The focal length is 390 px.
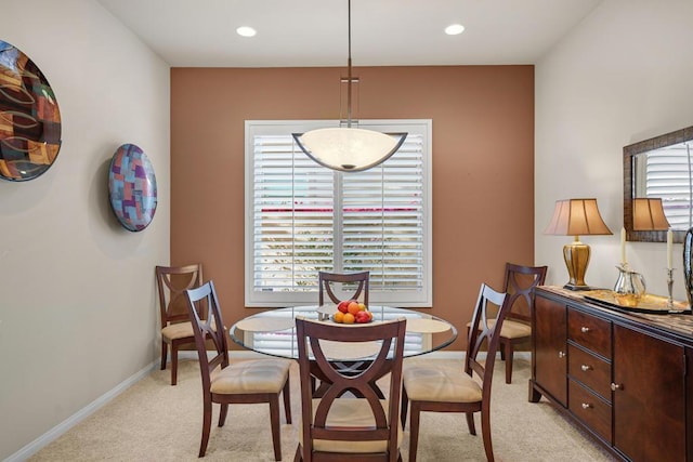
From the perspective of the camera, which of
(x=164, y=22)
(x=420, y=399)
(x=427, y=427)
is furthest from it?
(x=164, y=22)

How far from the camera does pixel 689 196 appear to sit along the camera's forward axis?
2125mm

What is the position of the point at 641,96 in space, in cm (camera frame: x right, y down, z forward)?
(196, -89, 258)

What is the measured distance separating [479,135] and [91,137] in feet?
11.6

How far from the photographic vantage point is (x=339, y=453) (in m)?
1.72

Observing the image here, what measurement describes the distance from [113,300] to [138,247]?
1.78ft

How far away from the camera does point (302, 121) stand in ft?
13.4

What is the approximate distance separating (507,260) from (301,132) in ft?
8.36

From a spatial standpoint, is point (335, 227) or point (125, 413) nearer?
point (125, 413)

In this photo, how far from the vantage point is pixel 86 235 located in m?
2.84

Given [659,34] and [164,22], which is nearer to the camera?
[659,34]

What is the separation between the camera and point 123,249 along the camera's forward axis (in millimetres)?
3285

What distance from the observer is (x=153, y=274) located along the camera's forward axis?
12.3ft

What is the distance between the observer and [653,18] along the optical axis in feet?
8.06

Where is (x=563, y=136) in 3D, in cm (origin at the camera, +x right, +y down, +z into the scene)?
(198, -86, 354)

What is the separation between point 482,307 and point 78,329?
9.24ft

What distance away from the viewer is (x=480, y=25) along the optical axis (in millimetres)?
3289

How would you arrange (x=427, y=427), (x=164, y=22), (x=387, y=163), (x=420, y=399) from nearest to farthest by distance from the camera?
(x=420, y=399) < (x=427, y=427) < (x=164, y=22) < (x=387, y=163)

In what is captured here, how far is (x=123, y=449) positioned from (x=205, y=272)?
1939 mm

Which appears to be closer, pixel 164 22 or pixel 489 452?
pixel 489 452

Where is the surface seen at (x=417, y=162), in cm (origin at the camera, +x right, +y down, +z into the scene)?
(74, -71, 406)

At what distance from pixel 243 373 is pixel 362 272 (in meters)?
1.65

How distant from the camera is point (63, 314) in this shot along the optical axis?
2621 mm
